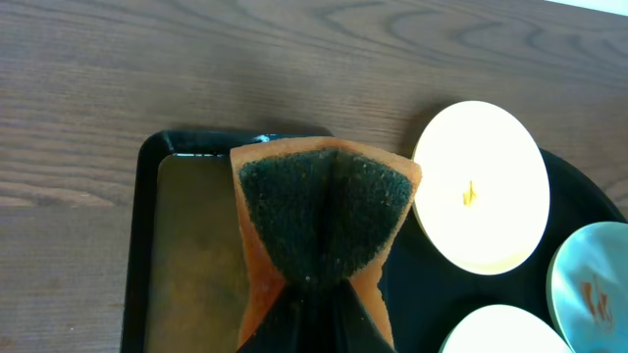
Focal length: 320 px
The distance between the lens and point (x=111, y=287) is 10.3 in.
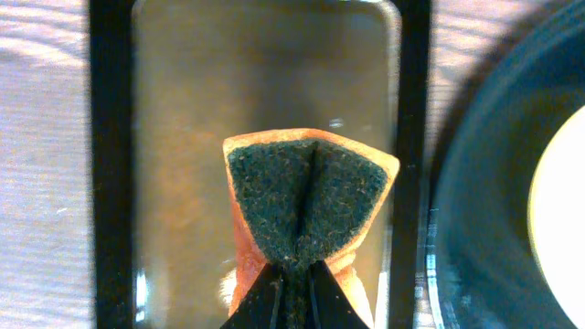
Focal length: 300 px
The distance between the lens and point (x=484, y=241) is 8.3 in.
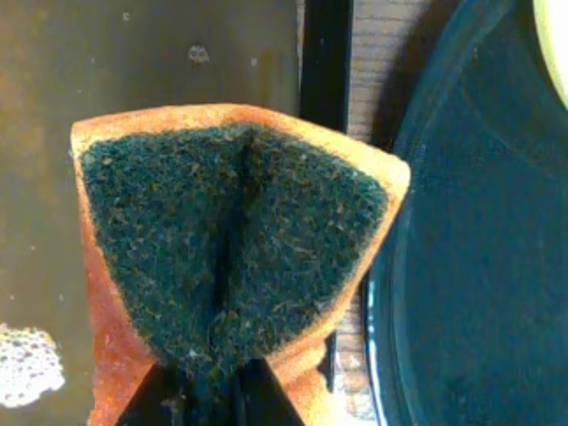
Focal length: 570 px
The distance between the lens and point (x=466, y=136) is 8.9 in.
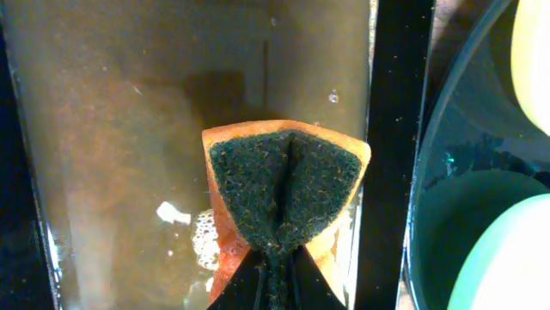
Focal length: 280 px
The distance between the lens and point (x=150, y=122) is 5.5 in.
